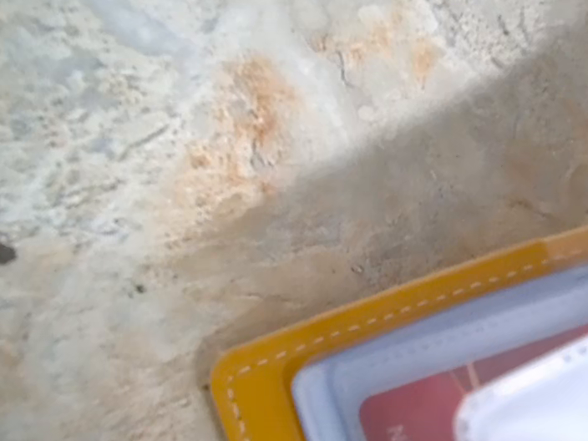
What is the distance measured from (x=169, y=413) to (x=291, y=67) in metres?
0.06

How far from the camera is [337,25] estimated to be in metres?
0.10

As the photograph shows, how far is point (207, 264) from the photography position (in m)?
0.09

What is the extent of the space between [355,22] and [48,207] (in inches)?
2.35

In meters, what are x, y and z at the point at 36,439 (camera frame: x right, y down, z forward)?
(-0.036, 0.030, 0.083)

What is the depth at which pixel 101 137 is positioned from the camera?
0.09 metres

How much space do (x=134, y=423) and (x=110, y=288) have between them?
20 mm

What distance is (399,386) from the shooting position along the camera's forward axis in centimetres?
8.1

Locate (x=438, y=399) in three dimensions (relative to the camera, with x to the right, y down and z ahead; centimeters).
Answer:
(2.1, 2.5, 7.8)

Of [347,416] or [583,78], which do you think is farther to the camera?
[583,78]

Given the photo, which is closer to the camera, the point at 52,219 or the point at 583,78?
the point at 52,219

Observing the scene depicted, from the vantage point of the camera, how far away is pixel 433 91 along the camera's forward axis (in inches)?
4.31

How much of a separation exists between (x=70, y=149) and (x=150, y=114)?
13 mm

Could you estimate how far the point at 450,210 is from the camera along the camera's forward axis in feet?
0.35

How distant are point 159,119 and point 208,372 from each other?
0.04 meters

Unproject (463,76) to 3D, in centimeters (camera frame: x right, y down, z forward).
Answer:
(3.4, -2.7, 11.2)

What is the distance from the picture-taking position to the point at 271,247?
0.316ft

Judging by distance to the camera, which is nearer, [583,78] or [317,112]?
[317,112]

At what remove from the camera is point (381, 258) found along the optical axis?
0.10 m

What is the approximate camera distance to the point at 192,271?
0.09 m

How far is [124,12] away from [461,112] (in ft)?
0.20
